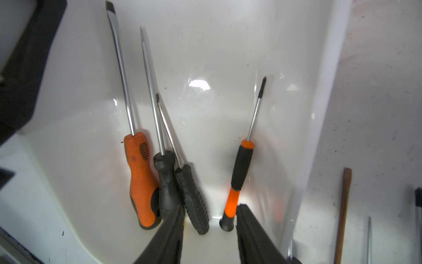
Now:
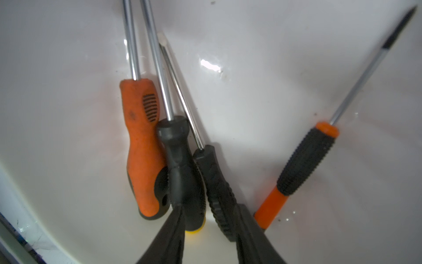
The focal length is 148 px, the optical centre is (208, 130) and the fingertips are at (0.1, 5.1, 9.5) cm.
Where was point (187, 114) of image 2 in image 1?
[173, 147]
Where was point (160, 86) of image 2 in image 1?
[150, 134]
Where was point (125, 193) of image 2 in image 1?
[127, 212]
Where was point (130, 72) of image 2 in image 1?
[130, 130]
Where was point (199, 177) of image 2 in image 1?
[183, 190]
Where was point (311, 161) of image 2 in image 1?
[245, 166]
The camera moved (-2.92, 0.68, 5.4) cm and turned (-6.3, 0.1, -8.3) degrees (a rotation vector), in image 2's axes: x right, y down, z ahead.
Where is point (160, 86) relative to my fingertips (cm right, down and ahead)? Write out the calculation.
In image 1: (150, 134)
Lens distortion: small, but non-square pixels can throw off triangulation
Depth ≈ 9.1 cm
Right of the camera ≈ -3.0 cm
Down from the camera ≈ -2.5 cm
From the fingertips = (right, down, depth) − fingertips = (-3.0, -2.5, 9.1) − (0.1, 5.1, 9.5) = (-3.1, -7.6, -0.4) cm
Between the fingers? no
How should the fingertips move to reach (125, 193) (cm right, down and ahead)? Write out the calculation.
In image 1: (127, 212)
Lens distortion: small, but non-square pixels can throw off triangulation
Depth ≈ 11.6 cm
Right of the camera ≈ -6.6 cm
Down from the camera ≈ 4.6 cm
From the fingertips = (right, down, depth) − fingertips = (-6.6, 4.6, 11.6) − (0.1, 5.1, 9.5) = (-6.7, -0.5, 2.1) cm
Between the fingers? no
